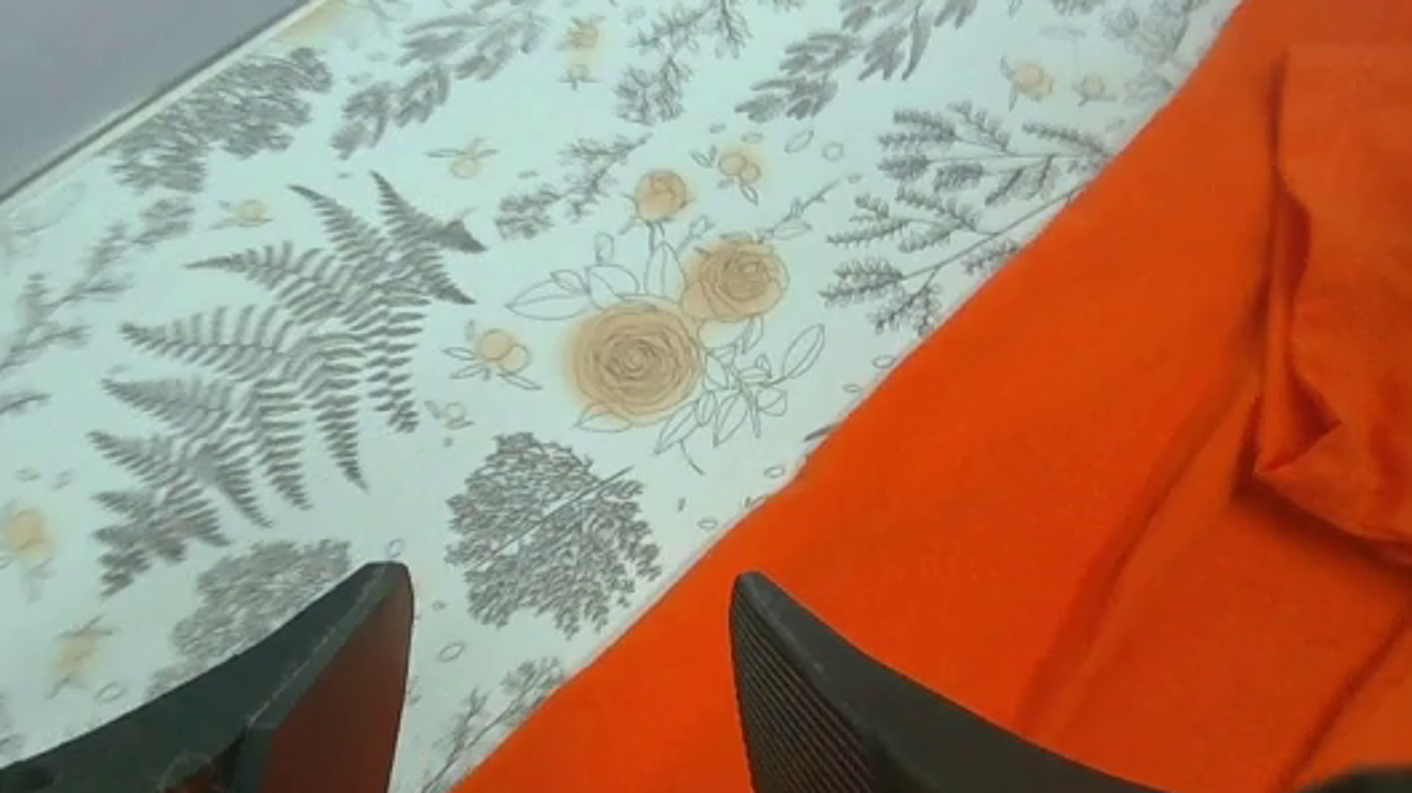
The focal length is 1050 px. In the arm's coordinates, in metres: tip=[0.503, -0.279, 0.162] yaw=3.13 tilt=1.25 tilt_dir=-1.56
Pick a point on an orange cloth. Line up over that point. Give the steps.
Orange cloth: pixel (1135, 519)
Spot straight below the gripper: (607, 719)
Gap right in the image ≈ 0.143 m
Gap up in the image ≈ 0.051 m
Image right, in the arm's axes = (cos(yaw), sin(yaw)) = (cos(3.13), sin(3.13)) = (-1.000, 0.012)
Image up, in the arm's axes = (-sin(yaw), cos(yaw)) = (-0.012, -1.000)
Move = gap right × image right + gap up × image up = 0.143 × (-1.000, 0.012) + 0.051 × (-0.012, -1.000) = (-0.144, -0.049) m
Target = tip + move = (0.503, -0.279) + (-0.144, -0.049) = (0.359, -0.328) m
Distance to move = √((-0.144)² + (-0.049)²) = 0.152 m
Lined up to begin with (within 0.02 m)? 0.152 ≥ 0.02, so no
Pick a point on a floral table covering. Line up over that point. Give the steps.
Floral table covering: pixel (505, 268)
Spot straight below the gripper: (607, 719)
Gap right in the image ≈ -0.032 m
Gap up in the image ≈ 0.141 m
Image right, in the arm's axes = (cos(yaw), sin(yaw)) = (cos(3.13), sin(3.13)) = (-1.000, 0.012)
Image up, in the arm's axes = (-sin(yaw), cos(yaw)) = (-0.012, -1.000)
Move = gap right × image right + gap up × image up = -0.032 × (-1.000, 0.012) + 0.141 × (-0.012, -1.000) = (0.030, -0.141) m
Target = tip + move = (0.503, -0.279) + (0.030, -0.141) = (0.533, -0.420) m
Distance to move = √(0.030² + (-0.141)²) = 0.144 m
Lined up to begin with (within 0.02 m)? 0.144 ≥ 0.02, so no
